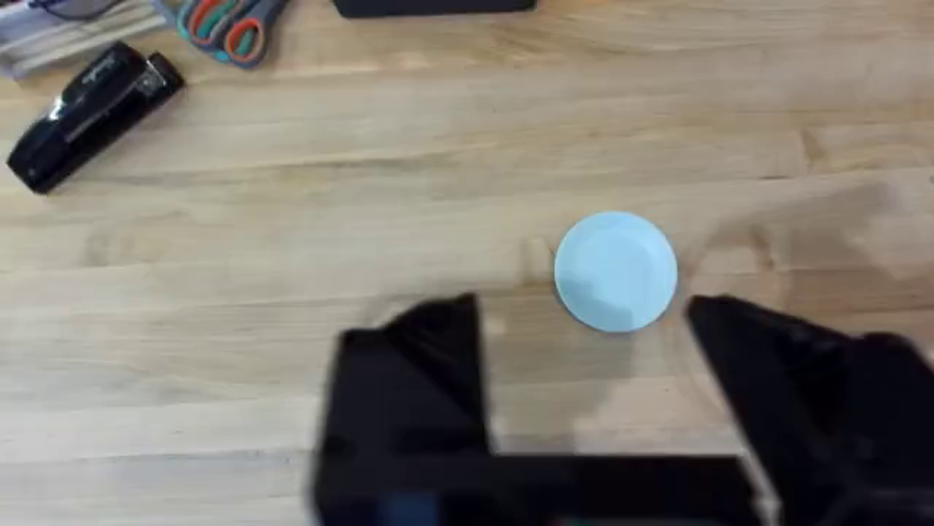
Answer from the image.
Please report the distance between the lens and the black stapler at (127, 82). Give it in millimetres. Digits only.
507
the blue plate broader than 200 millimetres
nope
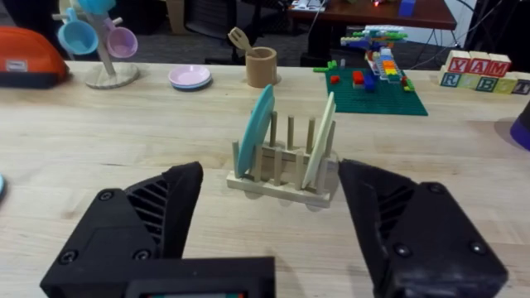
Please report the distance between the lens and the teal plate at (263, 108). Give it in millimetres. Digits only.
324
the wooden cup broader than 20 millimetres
yep
